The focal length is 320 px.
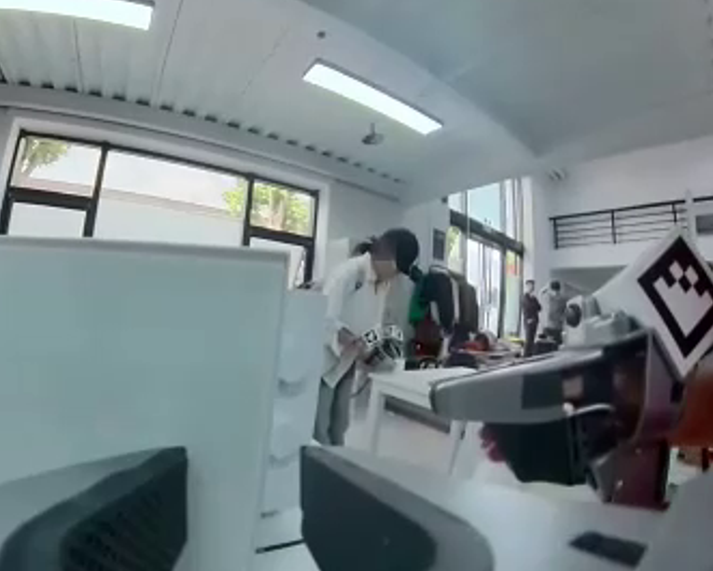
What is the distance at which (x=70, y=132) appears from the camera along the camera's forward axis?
2147 mm

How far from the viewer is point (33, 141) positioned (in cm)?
195.2

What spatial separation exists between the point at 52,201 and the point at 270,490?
3.388 metres

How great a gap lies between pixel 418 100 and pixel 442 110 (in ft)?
0.926

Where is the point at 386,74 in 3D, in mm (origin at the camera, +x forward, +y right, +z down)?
(2427, 324, -1651)

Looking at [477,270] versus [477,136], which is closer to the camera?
[477,136]

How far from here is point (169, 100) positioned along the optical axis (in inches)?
96.18

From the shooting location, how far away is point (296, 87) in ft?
8.298

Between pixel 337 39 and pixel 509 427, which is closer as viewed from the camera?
pixel 509 427

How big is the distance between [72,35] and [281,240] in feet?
9.552

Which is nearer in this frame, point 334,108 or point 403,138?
point 334,108

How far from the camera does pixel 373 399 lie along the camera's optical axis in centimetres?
145.9

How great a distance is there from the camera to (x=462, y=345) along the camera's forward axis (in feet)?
14.805

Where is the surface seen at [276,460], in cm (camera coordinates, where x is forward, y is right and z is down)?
(30.6, -7.3, 18.2)

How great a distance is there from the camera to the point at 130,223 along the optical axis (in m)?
2.662

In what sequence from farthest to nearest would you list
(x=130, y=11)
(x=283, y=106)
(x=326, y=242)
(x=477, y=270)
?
(x=477, y=270) > (x=326, y=242) > (x=283, y=106) > (x=130, y=11)

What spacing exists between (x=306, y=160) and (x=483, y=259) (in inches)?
150.27

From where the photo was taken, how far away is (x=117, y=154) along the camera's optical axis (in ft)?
8.387

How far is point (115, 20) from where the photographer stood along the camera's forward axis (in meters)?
1.137

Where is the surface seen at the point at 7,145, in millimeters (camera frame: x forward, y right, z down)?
(1642, -2915, -1340)

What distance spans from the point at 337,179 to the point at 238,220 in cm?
138.6

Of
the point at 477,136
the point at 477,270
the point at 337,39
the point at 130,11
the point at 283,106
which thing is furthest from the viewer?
the point at 477,270

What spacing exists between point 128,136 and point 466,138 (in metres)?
3.444
